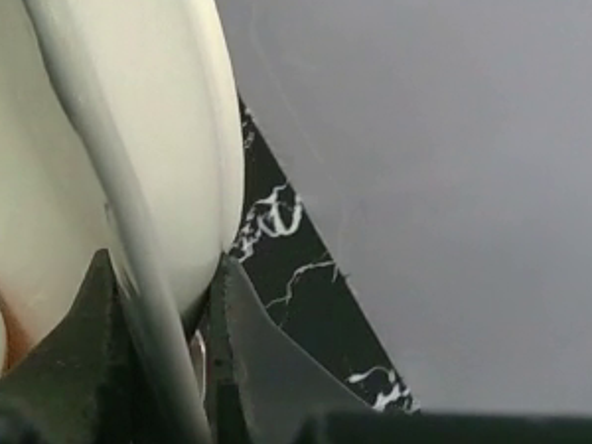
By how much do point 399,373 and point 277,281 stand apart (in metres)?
0.11

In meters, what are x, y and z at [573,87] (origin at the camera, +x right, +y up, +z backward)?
(0.113, 0.056, -0.335)

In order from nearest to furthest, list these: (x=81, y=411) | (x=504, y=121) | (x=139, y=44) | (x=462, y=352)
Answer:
(x=81, y=411) → (x=139, y=44) → (x=504, y=121) → (x=462, y=352)

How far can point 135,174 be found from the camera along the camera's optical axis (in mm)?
103

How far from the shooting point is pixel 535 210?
376 mm

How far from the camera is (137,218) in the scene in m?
0.10

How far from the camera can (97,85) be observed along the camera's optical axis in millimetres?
96

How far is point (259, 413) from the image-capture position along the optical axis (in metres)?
0.08

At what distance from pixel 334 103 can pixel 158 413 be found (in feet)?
1.01

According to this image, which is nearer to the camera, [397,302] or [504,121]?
[504,121]

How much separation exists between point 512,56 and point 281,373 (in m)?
0.28

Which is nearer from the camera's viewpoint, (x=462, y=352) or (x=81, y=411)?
(x=81, y=411)

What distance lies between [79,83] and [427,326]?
38.1cm

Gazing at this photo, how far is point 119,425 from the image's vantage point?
79 mm

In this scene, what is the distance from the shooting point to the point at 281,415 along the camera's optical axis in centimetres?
7.6

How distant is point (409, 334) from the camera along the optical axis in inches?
18.22

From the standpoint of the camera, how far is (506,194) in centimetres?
37.9

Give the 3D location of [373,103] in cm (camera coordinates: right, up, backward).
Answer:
(3.7, 5.9, -38.7)

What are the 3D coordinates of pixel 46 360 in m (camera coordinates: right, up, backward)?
(-0.030, -0.017, -0.091)

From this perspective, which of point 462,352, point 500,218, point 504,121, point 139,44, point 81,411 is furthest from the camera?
point 462,352

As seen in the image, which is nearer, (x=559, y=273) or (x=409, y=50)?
(x=409, y=50)

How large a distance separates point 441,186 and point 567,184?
0.06m

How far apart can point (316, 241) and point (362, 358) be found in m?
0.07
